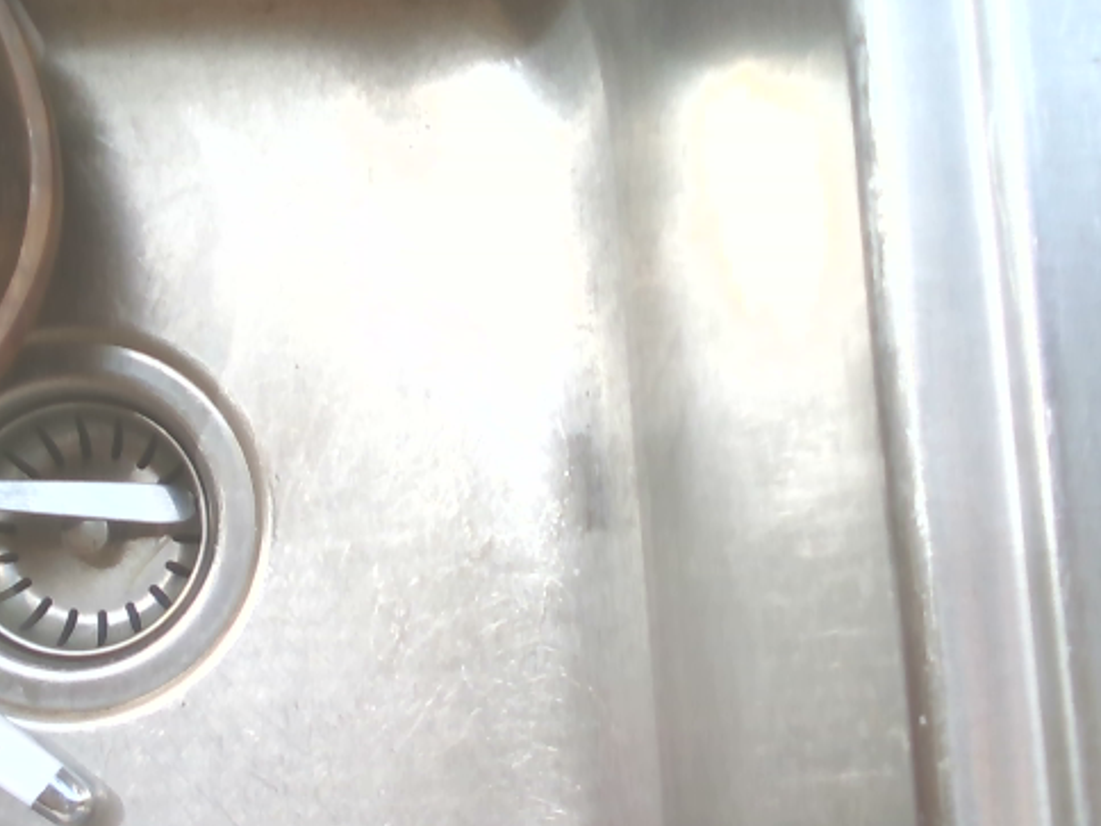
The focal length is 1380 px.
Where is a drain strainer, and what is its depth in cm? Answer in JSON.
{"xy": [71, 588], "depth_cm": 43.2}
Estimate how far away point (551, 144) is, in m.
0.43
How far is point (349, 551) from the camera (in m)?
0.42
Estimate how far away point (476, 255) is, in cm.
43.0
